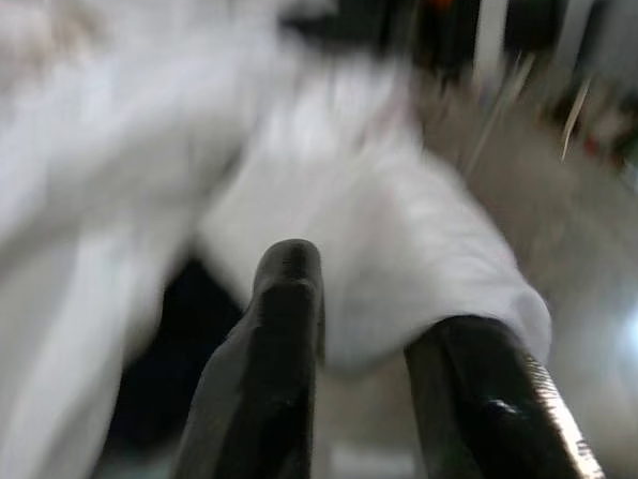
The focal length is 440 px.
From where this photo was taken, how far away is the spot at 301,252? That's 8.6 centimetres.
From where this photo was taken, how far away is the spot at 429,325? That's 7.2 centimetres.
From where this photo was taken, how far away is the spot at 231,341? That's 6.7 centimetres.
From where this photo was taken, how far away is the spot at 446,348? That's 6.8 centimetres.
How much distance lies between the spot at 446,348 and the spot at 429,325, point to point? It's about 0.5 centimetres.
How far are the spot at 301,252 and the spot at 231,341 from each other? roughly 2.5 centimetres
